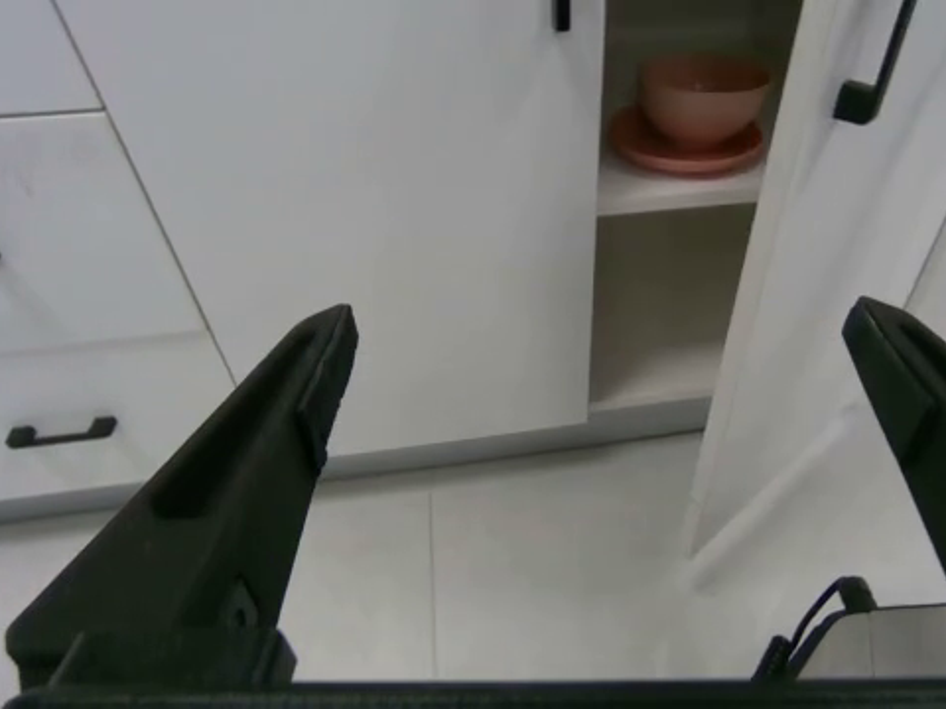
Compared with the bowl at x=676, y=105, is the drawer handle further right or left in the photo? Left.
Relative to the photo, should the drawer handle be pushed down or up so it arrives at the bowl at x=676, y=105? Up.
With the gripper camera view in mind, would the bowl at x=676, y=105 be wider than 6 centimeters? (yes/no) Yes.
